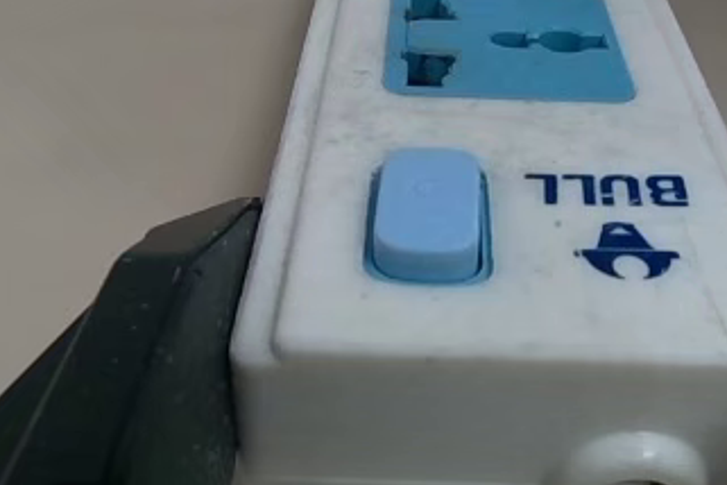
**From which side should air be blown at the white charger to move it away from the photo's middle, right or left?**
left

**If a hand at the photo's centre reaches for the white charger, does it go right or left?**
right

